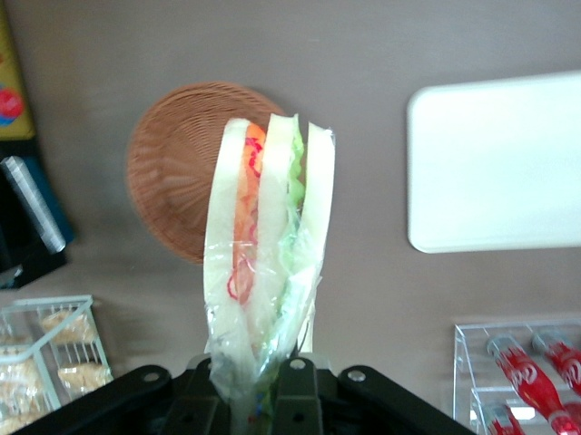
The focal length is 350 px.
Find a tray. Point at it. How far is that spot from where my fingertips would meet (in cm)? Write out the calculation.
Where the fingertips would meet: pixel (266, 334), depth ~ 16.3 cm
Tray: pixel (495, 162), depth ~ 55.1 cm
Ahead = object depth - fingertip depth = 55.1 - 16.3 = 38.8 cm
Right of the fingertips ~ 33.0 cm
Down from the fingertips ~ -14.6 cm
Total distance = sqrt(ahead**2 + right**2 + down**2) = sqrt(38.8**2 + 33.0**2 + (-14.6)**2) = 53.0 cm
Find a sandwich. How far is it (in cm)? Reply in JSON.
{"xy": [269, 263], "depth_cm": 13.3}
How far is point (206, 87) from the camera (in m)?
0.507
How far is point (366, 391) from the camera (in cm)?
10.0
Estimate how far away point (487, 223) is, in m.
0.581
